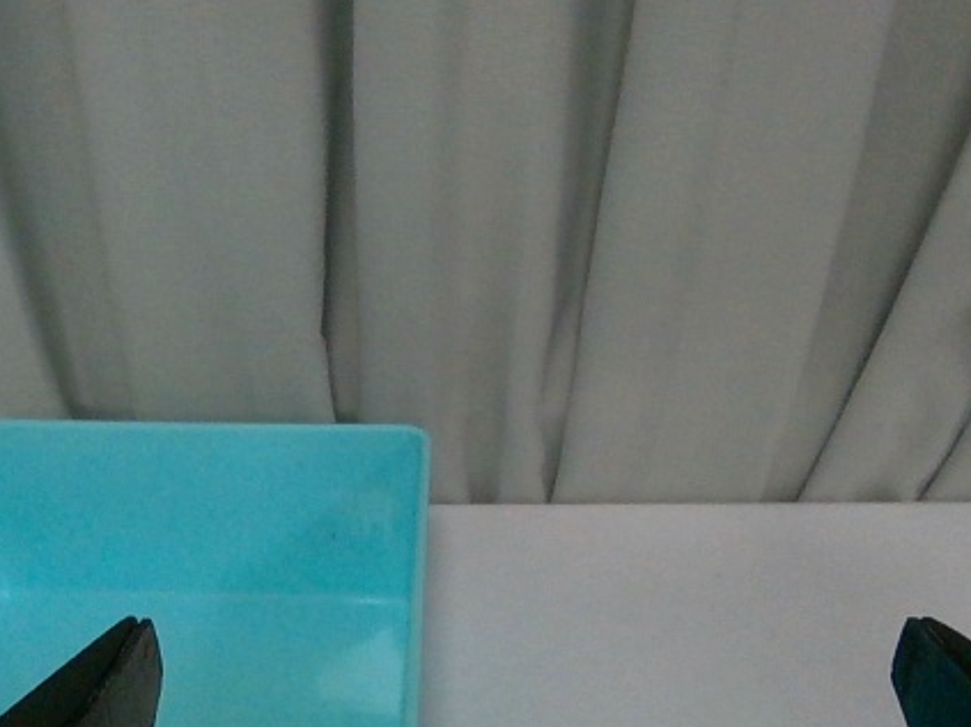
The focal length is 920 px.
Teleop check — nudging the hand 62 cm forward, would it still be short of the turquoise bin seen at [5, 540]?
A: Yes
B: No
B
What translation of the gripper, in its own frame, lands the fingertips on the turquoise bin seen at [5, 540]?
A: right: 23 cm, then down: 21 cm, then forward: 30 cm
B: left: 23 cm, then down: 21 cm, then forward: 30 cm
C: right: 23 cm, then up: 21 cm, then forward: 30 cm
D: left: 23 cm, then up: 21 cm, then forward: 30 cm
B
